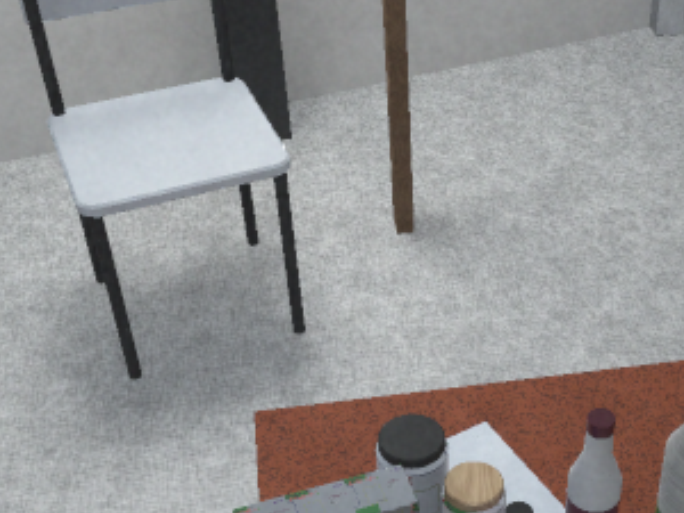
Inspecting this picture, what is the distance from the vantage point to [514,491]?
1.430 m

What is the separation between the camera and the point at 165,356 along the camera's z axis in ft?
8.850

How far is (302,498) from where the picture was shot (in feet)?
3.845

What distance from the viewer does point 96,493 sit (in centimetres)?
237.3
